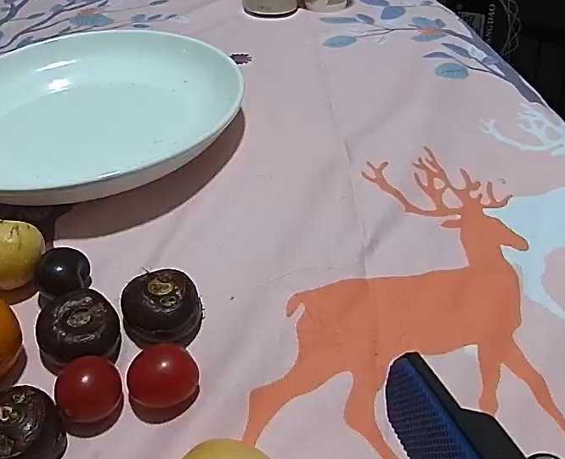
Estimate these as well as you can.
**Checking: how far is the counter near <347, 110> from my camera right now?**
420 millimetres

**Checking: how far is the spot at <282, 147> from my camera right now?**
377 millimetres

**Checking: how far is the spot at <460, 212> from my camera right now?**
333 millimetres

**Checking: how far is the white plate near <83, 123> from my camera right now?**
388 millimetres

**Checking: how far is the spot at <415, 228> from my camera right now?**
317 millimetres

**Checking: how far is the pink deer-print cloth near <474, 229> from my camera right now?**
321 millimetres

